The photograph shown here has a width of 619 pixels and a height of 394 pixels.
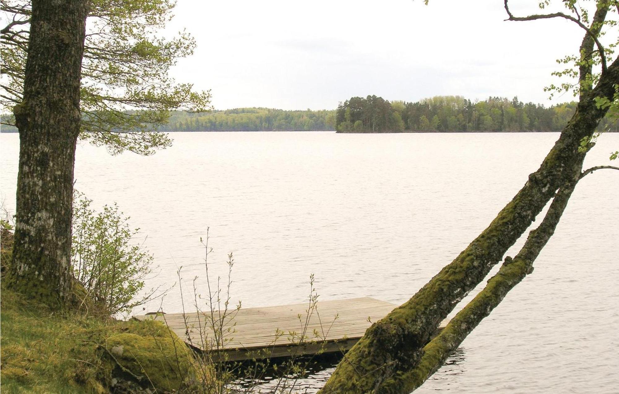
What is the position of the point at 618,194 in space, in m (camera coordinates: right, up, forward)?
(18.86, 0.18, 36.69)

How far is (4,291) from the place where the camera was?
6859 millimetres

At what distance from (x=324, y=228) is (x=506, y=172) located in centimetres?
3516

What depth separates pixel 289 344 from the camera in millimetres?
9656

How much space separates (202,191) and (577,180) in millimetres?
36757

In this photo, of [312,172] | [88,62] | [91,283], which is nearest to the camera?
[91,283]

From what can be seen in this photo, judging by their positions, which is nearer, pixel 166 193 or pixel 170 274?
pixel 170 274

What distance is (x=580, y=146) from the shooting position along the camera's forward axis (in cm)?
435

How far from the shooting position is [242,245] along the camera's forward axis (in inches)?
845

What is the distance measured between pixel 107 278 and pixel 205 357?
4.28 metres

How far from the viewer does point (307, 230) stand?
2419cm

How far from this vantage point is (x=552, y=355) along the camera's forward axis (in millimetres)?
11102

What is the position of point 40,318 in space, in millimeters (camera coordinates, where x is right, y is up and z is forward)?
(-2982, -1350, 6656)

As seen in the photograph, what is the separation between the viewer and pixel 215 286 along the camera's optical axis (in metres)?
15.6

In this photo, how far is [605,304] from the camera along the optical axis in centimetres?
1401

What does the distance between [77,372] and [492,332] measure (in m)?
8.94

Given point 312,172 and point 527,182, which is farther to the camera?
point 312,172

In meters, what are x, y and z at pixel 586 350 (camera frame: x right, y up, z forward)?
(5.17, -2.87, 11.22)

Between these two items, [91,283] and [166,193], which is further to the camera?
[166,193]

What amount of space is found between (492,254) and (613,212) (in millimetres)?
27787

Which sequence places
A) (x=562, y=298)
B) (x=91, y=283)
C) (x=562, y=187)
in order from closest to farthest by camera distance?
(x=562, y=187) < (x=91, y=283) < (x=562, y=298)

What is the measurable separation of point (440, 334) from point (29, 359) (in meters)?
3.73

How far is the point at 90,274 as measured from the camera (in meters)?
9.47
